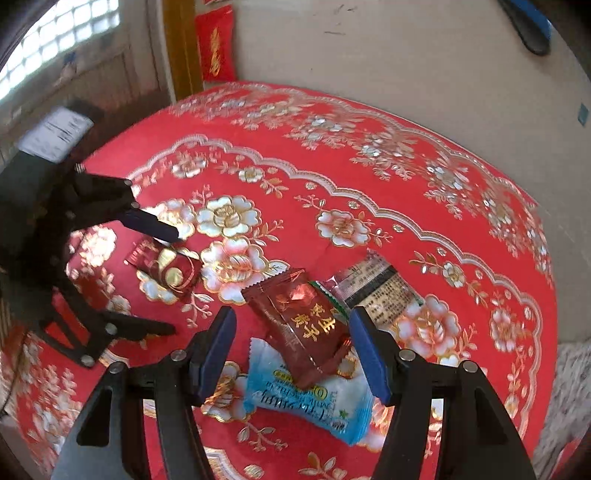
distance from camera to point (142,168)?
Around 26.2 cm.
When you look at this picture and think about how far things are from the camera, which would you say is nearer, point (200,146) or point (475,303)?
Looks like point (475,303).
How far back from point (484,309) is point (412,173) along the optical axis?
11.1 cm more distance.
Point (345,196) is less than 43 cm from camera, true?
yep
camera to point (332,415) distance pls
I'd say 9.6 cm.
Measure how far point (475,303) and point (484,309) are from each other.
Roughly 1.3 cm.
Compute the norm of the vector from point (345,196) to point (142,168).
It comes to 27.6 cm.
